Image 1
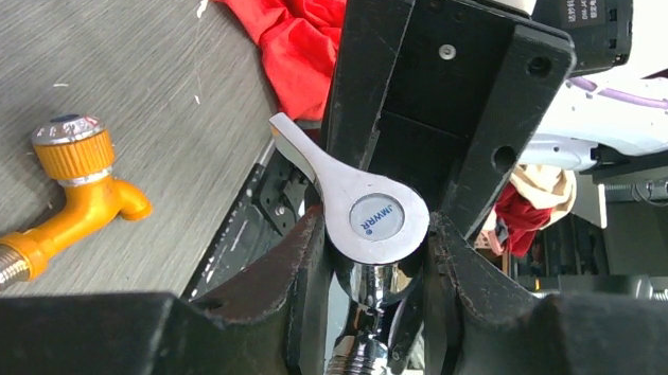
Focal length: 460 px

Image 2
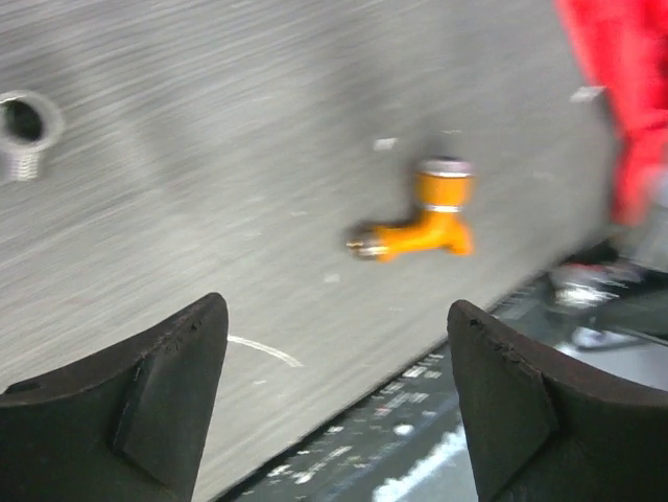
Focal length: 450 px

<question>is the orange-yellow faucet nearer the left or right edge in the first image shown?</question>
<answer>left</answer>
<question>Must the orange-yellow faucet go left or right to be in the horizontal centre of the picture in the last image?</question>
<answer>left</answer>
